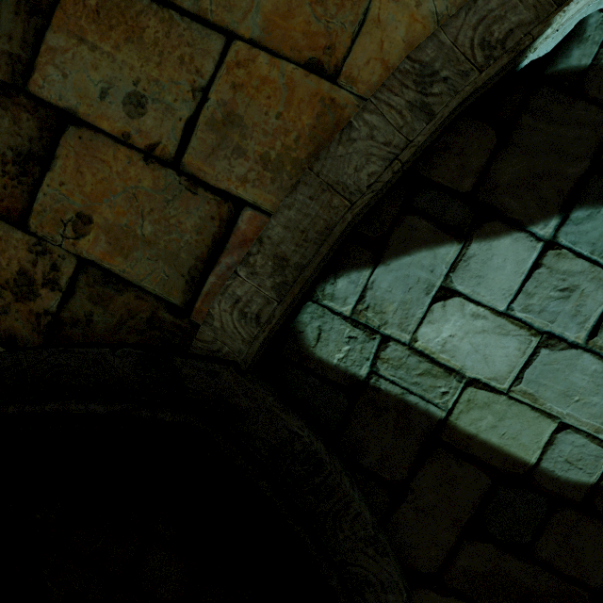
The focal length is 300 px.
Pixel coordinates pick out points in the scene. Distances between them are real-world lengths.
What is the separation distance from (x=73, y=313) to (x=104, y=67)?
1.29 meters

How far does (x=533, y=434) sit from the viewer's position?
5.31ft

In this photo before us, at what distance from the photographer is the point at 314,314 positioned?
5.40 feet

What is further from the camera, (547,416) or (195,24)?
(547,416)

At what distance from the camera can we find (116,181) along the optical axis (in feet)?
5.21

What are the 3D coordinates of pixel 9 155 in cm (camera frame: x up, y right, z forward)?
(78, -156, 162)

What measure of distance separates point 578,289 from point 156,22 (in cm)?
252

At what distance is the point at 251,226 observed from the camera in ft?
5.12

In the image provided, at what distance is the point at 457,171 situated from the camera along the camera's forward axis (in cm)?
153

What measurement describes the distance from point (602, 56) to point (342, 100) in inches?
49.3

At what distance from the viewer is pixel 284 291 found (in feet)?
5.10

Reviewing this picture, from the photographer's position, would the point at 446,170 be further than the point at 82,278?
No

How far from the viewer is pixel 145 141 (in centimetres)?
156

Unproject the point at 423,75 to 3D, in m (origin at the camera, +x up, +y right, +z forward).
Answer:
(1.06, 0.58, 1.42)

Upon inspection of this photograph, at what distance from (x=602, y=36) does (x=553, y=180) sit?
0.69 metres

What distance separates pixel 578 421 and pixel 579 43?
6.18 feet

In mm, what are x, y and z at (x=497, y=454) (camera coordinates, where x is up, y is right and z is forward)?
(-835, 1071, 1644)

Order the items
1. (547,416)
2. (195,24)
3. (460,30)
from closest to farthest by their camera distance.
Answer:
(460,30) < (195,24) < (547,416)

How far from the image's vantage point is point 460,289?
158cm

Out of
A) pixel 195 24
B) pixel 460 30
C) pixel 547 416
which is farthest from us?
pixel 547 416

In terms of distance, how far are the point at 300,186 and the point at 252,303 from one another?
0.64 meters

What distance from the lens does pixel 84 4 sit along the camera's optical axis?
1.52 meters

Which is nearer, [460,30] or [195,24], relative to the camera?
[460,30]
